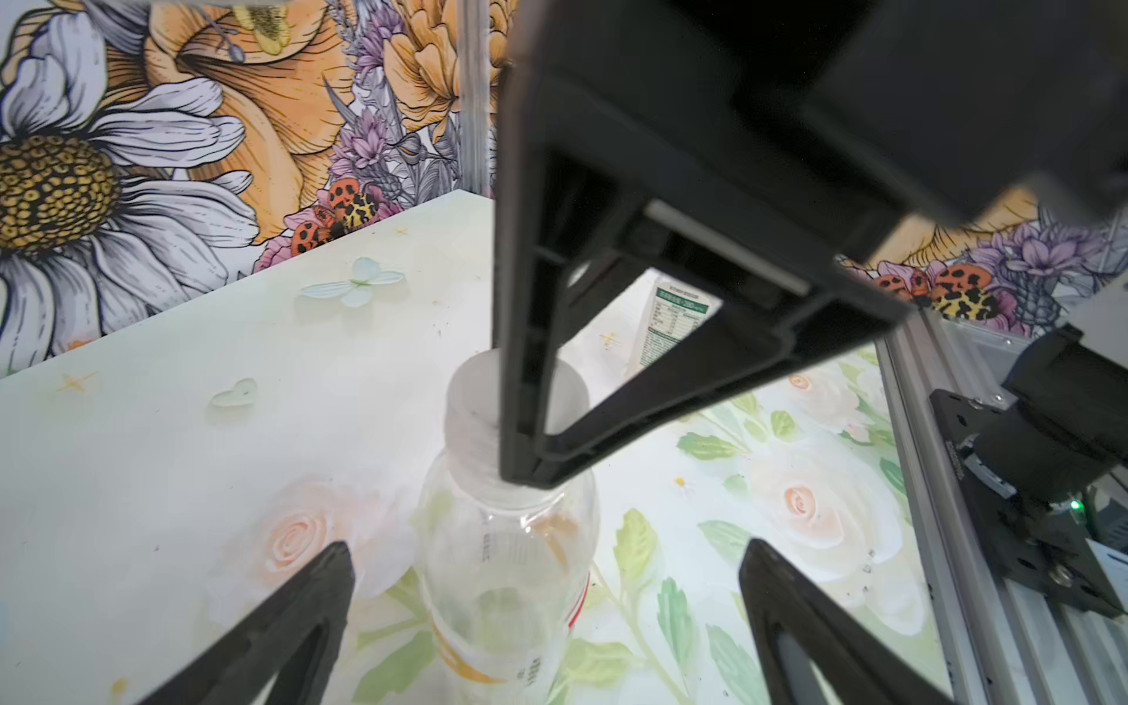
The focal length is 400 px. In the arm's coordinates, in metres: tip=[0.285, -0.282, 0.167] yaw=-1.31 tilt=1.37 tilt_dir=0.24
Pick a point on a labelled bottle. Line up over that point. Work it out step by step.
Labelled bottle: pixel (511, 657)
Spot straight below the gripper: (552, 564)
Gap right in the picture: about -0.009 m
Gap up in the picture: about -0.001 m
Picture right, in the arm's axes = (cos(yaw), sin(yaw)) = (cos(-1.31), sin(-1.31)) = (0.258, -0.966)
Picture up, in the arm's axes = (-sin(yaw), cos(yaw)) = (0.966, 0.258)
Move = gap right * picture right + gap up * picture up = -0.009 * (0.258, -0.966) + (-0.001) * (0.966, 0.258) = (-0.003, 0.008) m
Goal = tip + move = (0.285, -0.282) + (-0.003, 0.008) = (0.282, -0.274) m
Length of the move = sqrt((-0.003)^2 + 0.008^2) = 0.009 m
Lined up before moving (within 0.02 m)? 0.009 < 0.02, so yes
